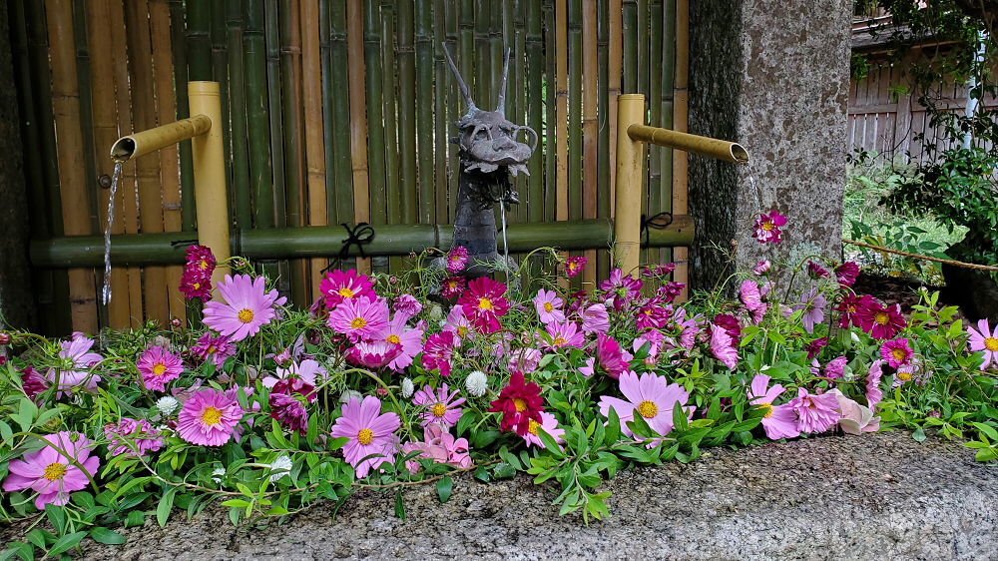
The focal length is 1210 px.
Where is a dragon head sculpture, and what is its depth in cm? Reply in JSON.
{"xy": [491, 132], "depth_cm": 142.9}
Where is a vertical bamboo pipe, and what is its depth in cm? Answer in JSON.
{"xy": [210, 176], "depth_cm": 146.2}
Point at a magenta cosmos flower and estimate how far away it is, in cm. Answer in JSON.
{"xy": [646, 401], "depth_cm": 119.3}
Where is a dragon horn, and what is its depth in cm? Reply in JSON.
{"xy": [460, 80], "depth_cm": 141.3}
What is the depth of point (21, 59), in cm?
197.4
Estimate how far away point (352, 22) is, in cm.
209.7
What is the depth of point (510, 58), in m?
2.192
